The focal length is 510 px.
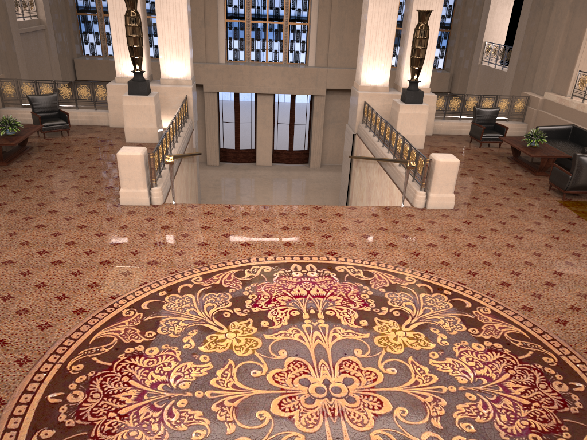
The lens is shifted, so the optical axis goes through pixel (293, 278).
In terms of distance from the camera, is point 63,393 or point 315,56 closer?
point 63,393

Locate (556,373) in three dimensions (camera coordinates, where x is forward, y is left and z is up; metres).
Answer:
(4.69, -2.45, -0.89)

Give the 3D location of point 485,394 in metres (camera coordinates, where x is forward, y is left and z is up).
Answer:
(4.40, -1.67, -1.02)

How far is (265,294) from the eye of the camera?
5.69 m

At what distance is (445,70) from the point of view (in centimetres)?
1920

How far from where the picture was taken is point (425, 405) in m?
4.24

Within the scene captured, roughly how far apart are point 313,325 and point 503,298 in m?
2.32

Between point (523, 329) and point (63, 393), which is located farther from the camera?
point (523, 329)

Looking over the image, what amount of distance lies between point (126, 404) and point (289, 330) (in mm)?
1722

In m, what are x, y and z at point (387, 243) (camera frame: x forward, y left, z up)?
(7.00, -1.31, 0.47)

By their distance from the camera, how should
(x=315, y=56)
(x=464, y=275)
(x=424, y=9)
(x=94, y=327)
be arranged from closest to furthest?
(x=94, y=327) < (x=464, y=275) < (x=424, y=9) < (x=315, y=56)

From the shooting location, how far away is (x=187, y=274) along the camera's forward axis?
601 cm

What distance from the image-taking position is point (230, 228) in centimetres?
722

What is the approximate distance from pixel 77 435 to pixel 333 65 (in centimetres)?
1729

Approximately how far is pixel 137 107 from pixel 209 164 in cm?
888

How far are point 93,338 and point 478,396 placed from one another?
3583mm

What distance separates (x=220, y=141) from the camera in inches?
771

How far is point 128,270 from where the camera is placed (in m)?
6.03

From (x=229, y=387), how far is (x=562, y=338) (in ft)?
11.3

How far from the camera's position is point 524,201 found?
8.73 metres

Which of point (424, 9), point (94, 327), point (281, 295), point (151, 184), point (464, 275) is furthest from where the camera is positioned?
point (424, 9)

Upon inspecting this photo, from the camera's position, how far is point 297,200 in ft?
54.9

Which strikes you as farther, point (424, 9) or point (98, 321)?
point (424, 9)
